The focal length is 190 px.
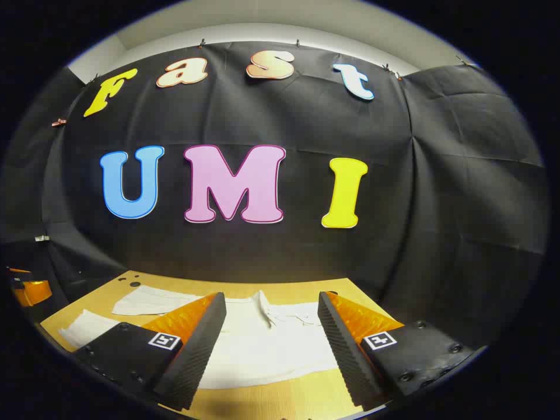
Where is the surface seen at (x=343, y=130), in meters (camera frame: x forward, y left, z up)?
(0.640, -0.250, 0.349)

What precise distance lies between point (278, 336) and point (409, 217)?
0.820m

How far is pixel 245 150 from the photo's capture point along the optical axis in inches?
23.15

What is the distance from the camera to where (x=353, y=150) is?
2.171ft

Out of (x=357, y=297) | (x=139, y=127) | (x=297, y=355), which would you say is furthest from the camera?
(x=357, y=297)

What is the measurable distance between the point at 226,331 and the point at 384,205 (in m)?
0.794

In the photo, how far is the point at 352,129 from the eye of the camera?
0.646 metres

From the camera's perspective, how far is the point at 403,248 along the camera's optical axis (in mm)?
784

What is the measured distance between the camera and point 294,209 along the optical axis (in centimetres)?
66.2

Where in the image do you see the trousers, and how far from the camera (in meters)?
[273,350], 0.317 meters

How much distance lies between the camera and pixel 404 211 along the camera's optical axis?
0.759 meters

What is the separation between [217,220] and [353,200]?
1.708 ft

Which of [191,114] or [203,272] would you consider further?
[203,272]

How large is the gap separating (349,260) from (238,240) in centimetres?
49.0

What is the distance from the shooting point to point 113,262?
0.562 metres

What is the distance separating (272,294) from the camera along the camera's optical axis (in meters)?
0.635

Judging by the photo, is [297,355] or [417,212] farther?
[417,212]

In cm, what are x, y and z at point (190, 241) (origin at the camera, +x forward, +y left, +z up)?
(62.1, 32.8, -13.2)
